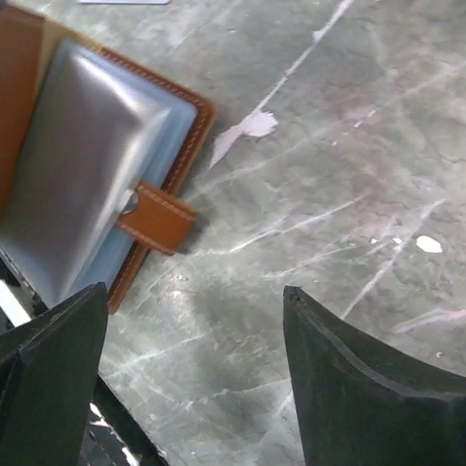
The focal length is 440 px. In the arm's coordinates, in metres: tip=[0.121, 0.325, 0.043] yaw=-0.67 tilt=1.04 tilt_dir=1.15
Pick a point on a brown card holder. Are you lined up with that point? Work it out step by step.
Brown card holder: pixel (14, 37)
Where the gripper would land, going straight down: (226, 295)
Offset right in the image ≈ -0.041 m
Offset up in the image ≈ 0.079 m
Image right, in the arm's axes = (cos(yaw), sin(yaw)) = (cos(-0.67), sin(-0.67)) = (0.784, -0.621)
Image up, in the arm's axes = (-sin(yaw), cos(yaw)) = (0.621, 0.784)
Move = offset right × image right + offset up × image up = -0.041 × (0.784, -0.621) + 0.079 × (0.621, 0.784) = (0.017, 0.087) m
Goal = tip + move = (0.121, 0.325) + (0.017, 0.087) = (0.138, 0.412) m
Distance to move = √(0.017² + 0.087²) = 0.089 m
Lined up (within 0.02 m)? 0.089 ≥ 0.02, so no
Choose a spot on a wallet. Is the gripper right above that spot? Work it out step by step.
Wallet: pixel (86, 131)
Where the gripper would land, going straight down: (226, 295)
Offset right in the image ≈ -0.045 m
Offset up in the image ≈ 0.063 m
Image right, in the arm's axes = (cos(yaw), sin(yaw)) = (cos(-0.67), sin(-0.67)) = (0.784, -0.621)
Image up, in the arm's axes = (-sin(yaw), cos(yaw)) = (0.621, 0.784)
Move = offset right × image right + offset up × image up = -0.045 × (0.784, -0.621) + 0.063 × (0.621, 0.784) = (0.004, 0.077) m
Goal = tip + move = (0.121, 0.325) + (0.004, 0.077) = (0.125, 0.402) m
Distance to move = √(0.004² + 0.077²) = 0.077 m
Lined up (within 0.02 m)? 0.077 ≥ 0.02, so no
